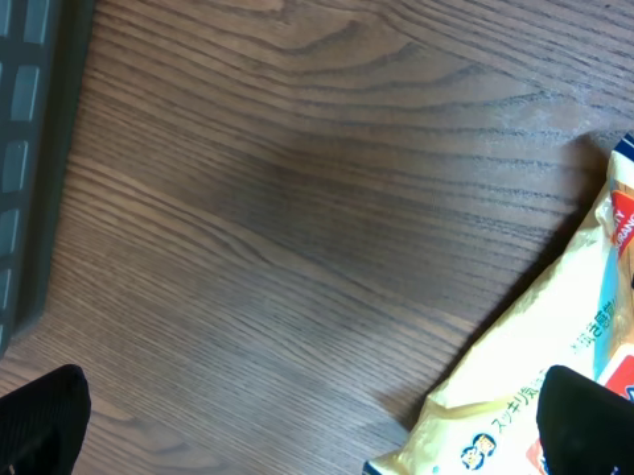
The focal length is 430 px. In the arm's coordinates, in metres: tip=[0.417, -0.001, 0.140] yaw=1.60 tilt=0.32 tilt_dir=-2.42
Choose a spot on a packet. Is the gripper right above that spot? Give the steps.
Packet: at (618, 316)
Where the gripper would land: (359, 245)
Error right in the image ≈ 0.120 m
Error up in the image ≈ -0.021 m
Image right, in the arm's axes = (cos(yaw), sin(yaw)) = (cos(1.60), sin(1.60)) = (-0.029, 1.000)
Image up, in the arm's axes = (-sin(yaw), cos(yaw)) = (-1.000, -0.029)
Move = error right * image right + error up * image up = 0.120 * (-0.029, 1.000) + (-0.021) * (-1.000, -0.029) = (0.018, 0.121) m
Goal = tip + move = (0.417, -0.001) + (0.018, 0.121) = (0.435, 0.120) m
Length of the move = sqrt(0.018^2 + 0.121^2) = 0.122 m
Lined up (within 0.02 m)? 0.122 >= 0.02, so no
